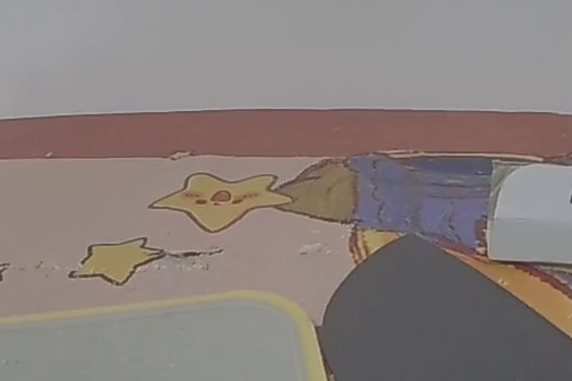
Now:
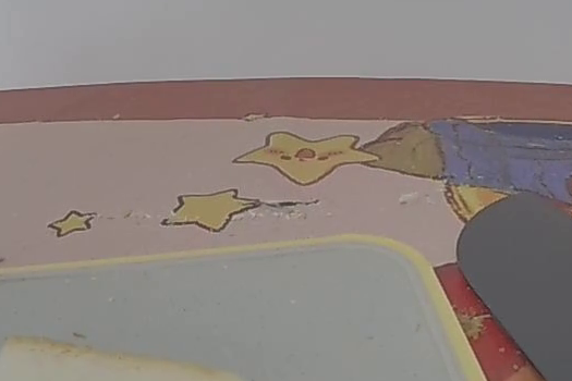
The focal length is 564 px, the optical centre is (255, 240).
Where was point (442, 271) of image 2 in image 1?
[320, 332]
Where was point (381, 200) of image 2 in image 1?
[284, 249]
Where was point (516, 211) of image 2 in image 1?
[401, 266]
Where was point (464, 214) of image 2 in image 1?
[359, 264]
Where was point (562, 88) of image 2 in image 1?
[495, 116]
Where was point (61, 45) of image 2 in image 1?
[2, 78]
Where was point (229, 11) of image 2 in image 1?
[163, 44]
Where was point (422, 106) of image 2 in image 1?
[346, 140]
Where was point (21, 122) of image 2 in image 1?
out of view
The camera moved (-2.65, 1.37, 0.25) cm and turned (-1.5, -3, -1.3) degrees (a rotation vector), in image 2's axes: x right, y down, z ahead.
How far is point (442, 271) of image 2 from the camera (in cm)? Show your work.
Same point in image 1: (320, 332)
Lens distortion: too large to triangulate
Depth ≈ 16.6 cm
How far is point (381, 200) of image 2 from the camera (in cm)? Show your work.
Same point in image 1: (284, 249)
Lens distortion: small
Without the rotation = (284, 249) rotated by (1.5, 3, 1.3) degrees = (314, 235)
Disparity in x = 314 - 381 = -67 px
Pixels from centre = 314 - 255 = 59 px
Depth = (focal length × move right - pixels from centre × move ahead) / disparity = (564 × (-2.65) - 59 × 0.25) / (-67) = (-1494.6 - 14.75) / (-67) = -1509.35 / (-67) = 22.5 cm
